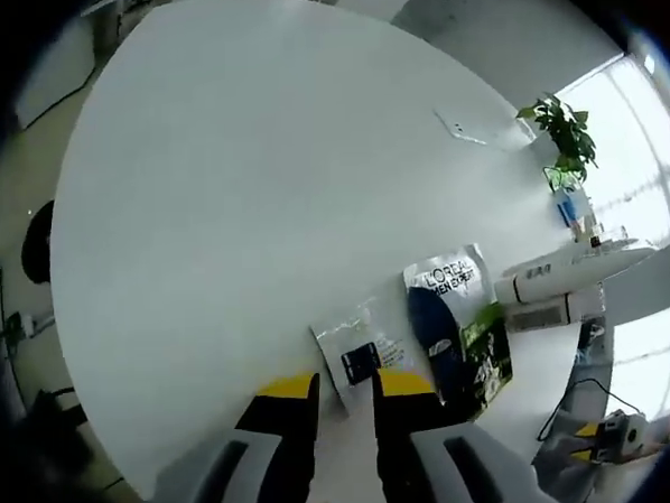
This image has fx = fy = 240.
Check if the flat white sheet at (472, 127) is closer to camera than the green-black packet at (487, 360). no
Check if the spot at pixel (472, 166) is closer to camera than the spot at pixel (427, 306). no
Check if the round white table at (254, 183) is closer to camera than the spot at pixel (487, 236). yes
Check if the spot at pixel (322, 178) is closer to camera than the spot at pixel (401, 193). yes
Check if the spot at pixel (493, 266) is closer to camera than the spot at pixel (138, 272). no
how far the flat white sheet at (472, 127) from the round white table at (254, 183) 41.6 centimetres
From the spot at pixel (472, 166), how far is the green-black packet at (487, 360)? 24.9 centimetres
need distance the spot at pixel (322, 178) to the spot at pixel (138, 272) 13.3 centimetres
